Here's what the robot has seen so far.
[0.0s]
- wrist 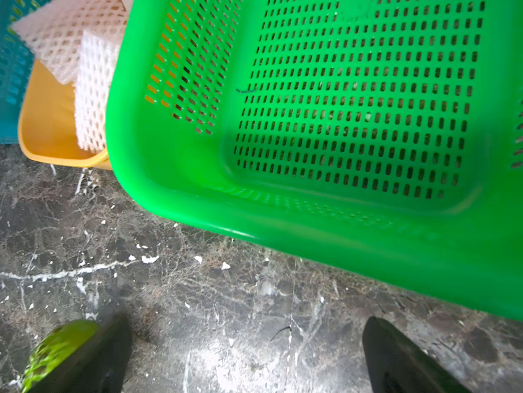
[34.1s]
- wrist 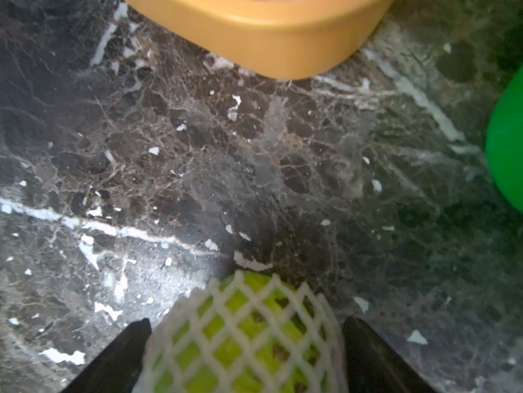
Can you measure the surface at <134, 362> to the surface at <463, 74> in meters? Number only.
0.173
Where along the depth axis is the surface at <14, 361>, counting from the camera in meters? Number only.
0.149
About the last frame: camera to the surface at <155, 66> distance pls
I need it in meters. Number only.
0.132
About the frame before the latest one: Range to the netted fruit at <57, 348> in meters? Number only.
0.190
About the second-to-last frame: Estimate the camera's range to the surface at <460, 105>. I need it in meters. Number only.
0.177
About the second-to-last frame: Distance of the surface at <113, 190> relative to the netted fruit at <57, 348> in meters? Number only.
0.148
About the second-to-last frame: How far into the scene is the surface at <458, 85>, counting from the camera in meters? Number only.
0.180
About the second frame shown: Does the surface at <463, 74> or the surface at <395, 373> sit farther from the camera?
surface at <463, 74>
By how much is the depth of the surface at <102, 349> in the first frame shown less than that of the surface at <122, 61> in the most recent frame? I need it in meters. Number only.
0.059
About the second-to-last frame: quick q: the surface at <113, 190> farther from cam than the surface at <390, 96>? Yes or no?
Yes
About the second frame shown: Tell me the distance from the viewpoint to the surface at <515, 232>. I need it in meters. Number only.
0.116
